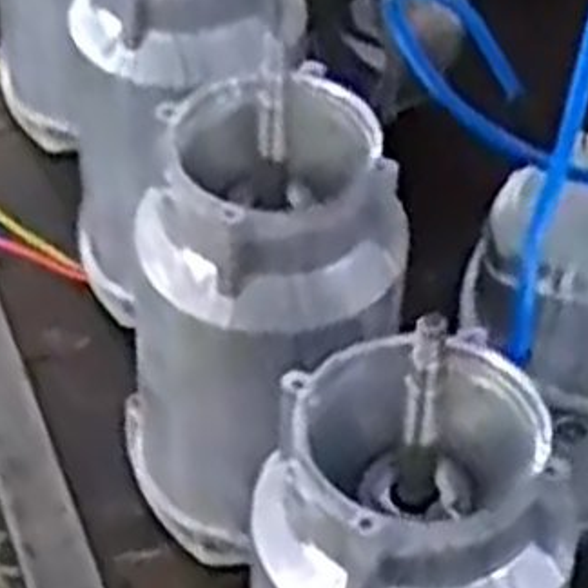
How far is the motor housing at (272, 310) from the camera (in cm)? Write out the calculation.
Edges: (256, 74), (230, 568)
Real span ≈ 23.1 cm
Apparent span = √((256 - 230)² + (568 - 74)²) = 495 px
Focal length ≈ 1450 px
Depth = focal length · real span / apparent span = 1450 · 23.1 / 495 = 67.7 cm
